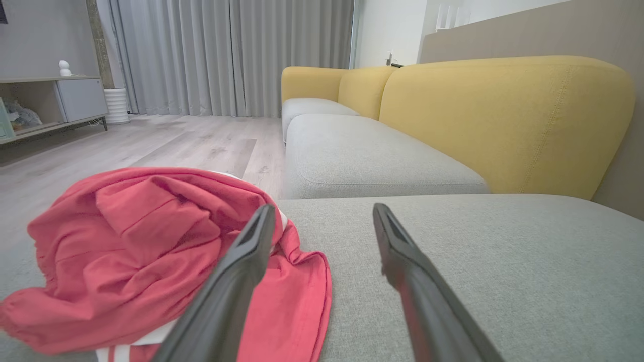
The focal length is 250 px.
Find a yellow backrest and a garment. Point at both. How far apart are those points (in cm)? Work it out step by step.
Yellow backrest: at (503, 115), depth ~ 70.7 cm
Garment: at (126, 251), depth ~ 17.4 cm
Difference in the image plane ~ 72.7 cm
Depth difference = 70.7 - 17.4 = 53.3 cm
Distance = sqrt(difference in the image plane**2 + depth difference**2) = sqrt(72.7**2 + 53.3**2) = 90.1 cm
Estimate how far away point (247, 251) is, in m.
0.07
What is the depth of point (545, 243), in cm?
31.8
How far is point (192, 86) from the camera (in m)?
3.15
